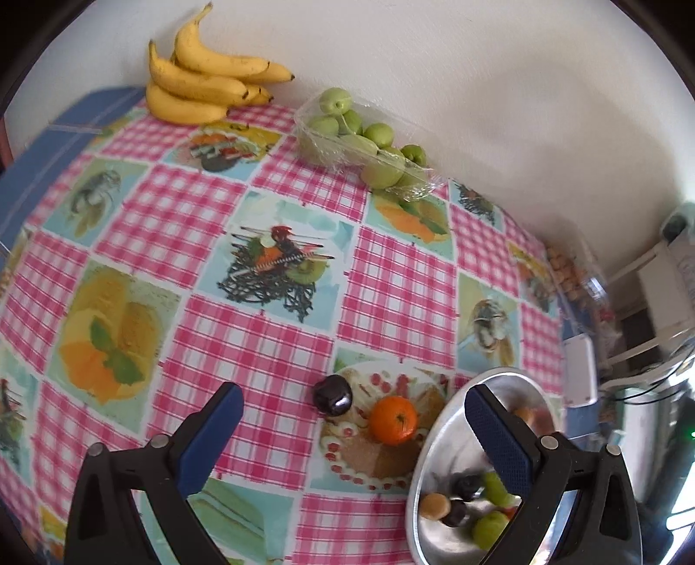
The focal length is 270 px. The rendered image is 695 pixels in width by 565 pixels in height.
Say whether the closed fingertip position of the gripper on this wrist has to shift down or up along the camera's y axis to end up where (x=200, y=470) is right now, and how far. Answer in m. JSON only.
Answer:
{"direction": "down", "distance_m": 0.017}

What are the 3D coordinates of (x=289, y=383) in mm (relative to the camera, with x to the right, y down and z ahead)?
(-46, 57, 187)

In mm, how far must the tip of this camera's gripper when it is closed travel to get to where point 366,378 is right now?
83

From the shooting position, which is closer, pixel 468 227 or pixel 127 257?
pixel 127 257

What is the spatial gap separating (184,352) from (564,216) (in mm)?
622

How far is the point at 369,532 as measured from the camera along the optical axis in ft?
0.516

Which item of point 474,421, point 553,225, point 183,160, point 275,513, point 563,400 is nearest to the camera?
point 474,421

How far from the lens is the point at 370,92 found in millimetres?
291

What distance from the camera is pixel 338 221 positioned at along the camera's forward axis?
258mm

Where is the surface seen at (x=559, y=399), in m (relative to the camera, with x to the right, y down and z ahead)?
(0.311, 0.140, 0.294)

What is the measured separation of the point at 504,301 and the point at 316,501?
312 millimetres

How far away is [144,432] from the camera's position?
0.131 meters

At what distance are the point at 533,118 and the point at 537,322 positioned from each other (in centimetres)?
31.9

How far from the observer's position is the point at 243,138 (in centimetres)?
26.6

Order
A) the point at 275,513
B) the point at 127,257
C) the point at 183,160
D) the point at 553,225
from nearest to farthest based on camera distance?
the point at 275,513, the point at 127,257, the point at 183,160, the point at 553,225

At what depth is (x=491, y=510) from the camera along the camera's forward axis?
19.5 cm

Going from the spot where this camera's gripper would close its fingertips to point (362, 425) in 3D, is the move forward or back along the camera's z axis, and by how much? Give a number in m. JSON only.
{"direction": "forward", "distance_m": 0.063}

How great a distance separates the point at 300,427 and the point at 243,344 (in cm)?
7.4

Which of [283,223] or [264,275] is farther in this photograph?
[283,223]

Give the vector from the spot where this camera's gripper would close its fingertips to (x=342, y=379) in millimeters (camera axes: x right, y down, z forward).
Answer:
(-6, 16, 52)

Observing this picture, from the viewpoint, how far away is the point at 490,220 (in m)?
0.380

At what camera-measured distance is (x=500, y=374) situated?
220 mm

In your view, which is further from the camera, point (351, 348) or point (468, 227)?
point (468, 227)

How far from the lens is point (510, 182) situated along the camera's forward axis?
14.50 inches

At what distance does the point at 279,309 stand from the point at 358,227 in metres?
0.119

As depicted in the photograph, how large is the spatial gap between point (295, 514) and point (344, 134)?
40.1cm

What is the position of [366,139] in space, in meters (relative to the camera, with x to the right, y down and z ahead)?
(0.018, -0.206, 0.284)
